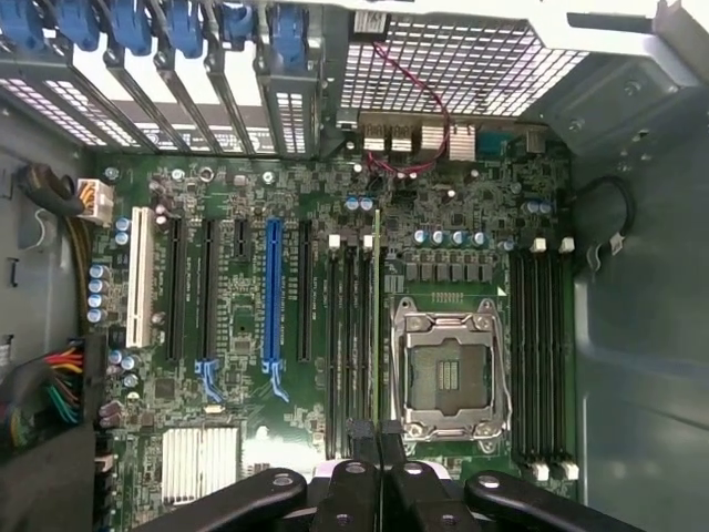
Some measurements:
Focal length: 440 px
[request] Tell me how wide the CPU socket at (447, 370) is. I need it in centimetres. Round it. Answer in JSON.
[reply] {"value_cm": 8}
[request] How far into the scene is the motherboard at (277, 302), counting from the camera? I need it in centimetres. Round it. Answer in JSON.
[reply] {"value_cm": 28}
